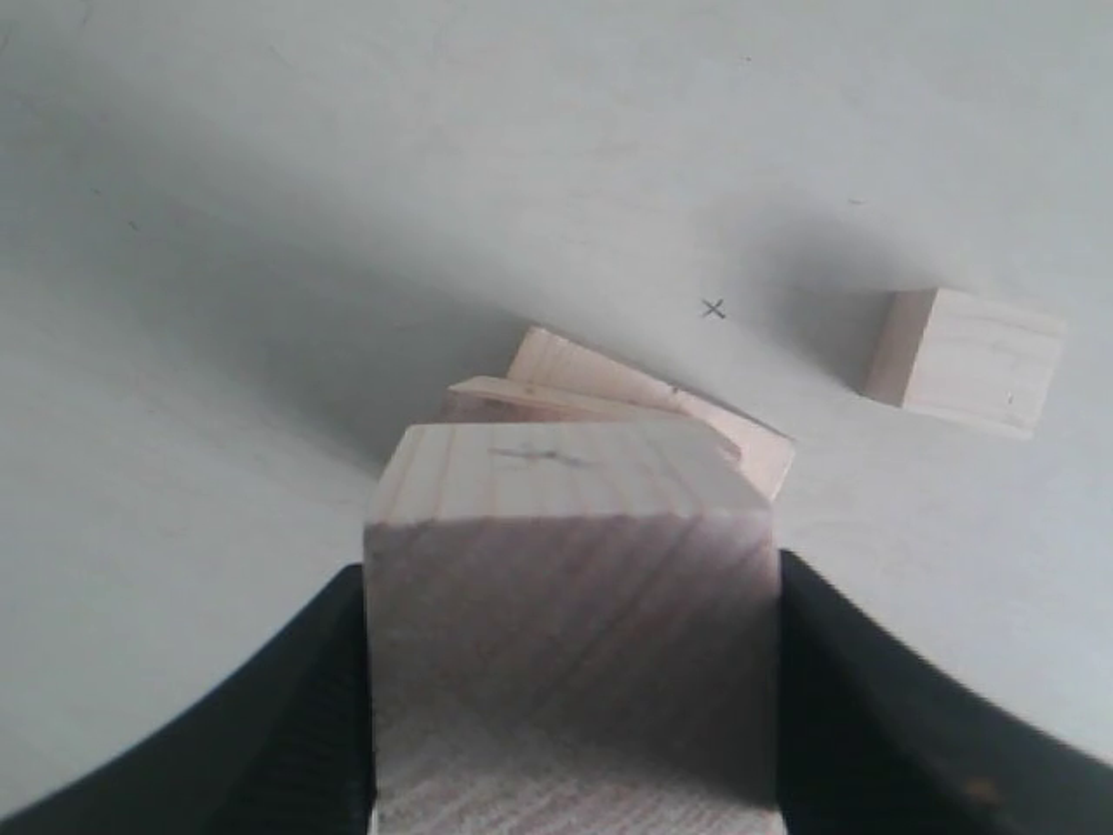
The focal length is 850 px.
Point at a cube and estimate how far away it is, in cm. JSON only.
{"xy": [960, 357], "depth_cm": 26.4}
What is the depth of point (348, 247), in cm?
31.0
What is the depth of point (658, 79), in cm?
30.2
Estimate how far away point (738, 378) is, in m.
0.307
